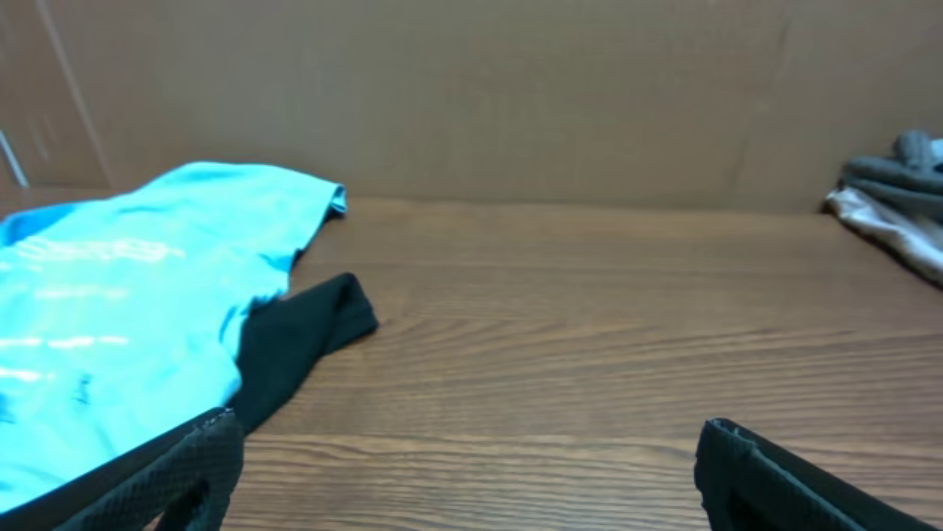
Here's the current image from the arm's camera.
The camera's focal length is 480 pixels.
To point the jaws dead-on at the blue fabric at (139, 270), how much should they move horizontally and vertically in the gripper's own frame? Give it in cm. 28.1cm left / 10.7cm down.
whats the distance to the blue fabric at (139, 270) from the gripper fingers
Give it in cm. 41.5cm.
